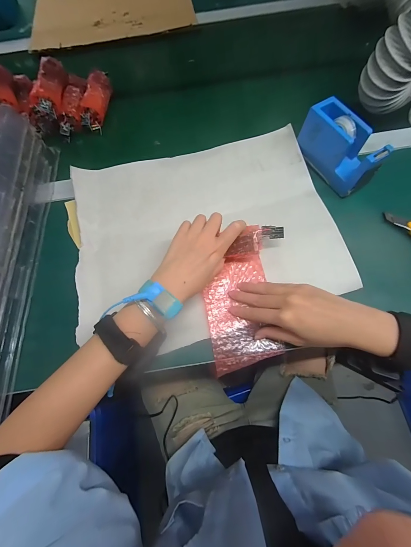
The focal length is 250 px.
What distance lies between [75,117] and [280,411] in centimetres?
68.6

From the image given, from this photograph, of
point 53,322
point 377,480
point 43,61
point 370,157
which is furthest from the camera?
point 43,61

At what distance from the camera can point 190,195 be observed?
1.373ft

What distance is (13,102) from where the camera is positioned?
45.1 cm

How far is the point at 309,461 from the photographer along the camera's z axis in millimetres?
388

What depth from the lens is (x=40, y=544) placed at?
0.574 feet

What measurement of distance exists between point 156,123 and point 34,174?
0.28m

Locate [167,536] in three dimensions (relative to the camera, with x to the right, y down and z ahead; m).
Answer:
(-0.037, 0.260, 0.245)

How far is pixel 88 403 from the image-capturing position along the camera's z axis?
24.9 centimetres

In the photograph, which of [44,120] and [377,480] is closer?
[377,480]

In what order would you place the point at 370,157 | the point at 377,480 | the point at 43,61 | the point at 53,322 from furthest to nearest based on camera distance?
the point at 43,61 > the point at 53,322 > the point at 370,157 > the point at 377,480

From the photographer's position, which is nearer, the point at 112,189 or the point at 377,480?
the point at 377,480

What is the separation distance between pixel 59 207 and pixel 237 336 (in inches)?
14.87

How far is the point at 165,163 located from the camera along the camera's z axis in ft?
1.41

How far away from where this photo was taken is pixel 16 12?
66.7 centimetres

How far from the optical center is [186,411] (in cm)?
52.7

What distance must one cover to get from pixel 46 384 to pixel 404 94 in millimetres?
608

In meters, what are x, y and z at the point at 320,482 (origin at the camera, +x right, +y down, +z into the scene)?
(0.126, 0.229, 0.272)

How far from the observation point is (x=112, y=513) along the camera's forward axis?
0.677 ft

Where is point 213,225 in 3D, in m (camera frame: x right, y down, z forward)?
(0.011, -0.062, 0.317)

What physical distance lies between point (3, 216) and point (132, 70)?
1.473ft

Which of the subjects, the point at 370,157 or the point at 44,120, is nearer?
the point at 370,157

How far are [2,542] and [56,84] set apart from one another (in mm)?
622
